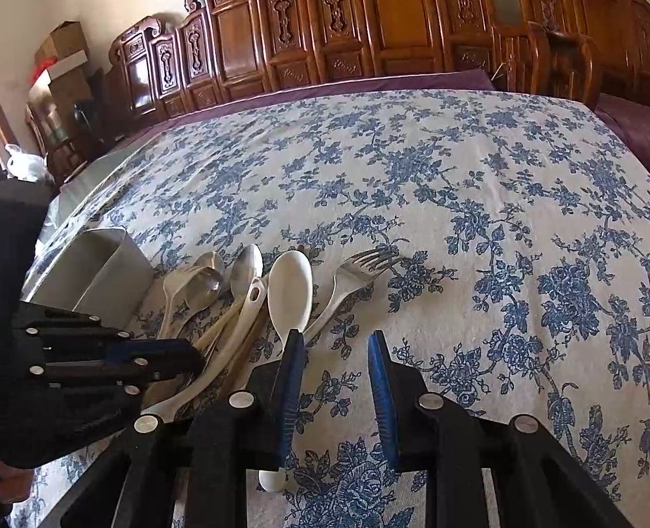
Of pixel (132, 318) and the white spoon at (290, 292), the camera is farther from pixel (132, 318).
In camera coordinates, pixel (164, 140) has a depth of six hundred thirty-five millimetres.
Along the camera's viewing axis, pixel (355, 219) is two hundred sixty-eight millimetres out.
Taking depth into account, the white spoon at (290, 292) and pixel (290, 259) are twenty-four millimetres apart.
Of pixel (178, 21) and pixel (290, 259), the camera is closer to pixel (290, 259).
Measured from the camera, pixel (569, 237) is one hundred ninety-eight millimetres away.
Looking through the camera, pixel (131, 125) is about one thousand five hundred forty-eight millimetres away.
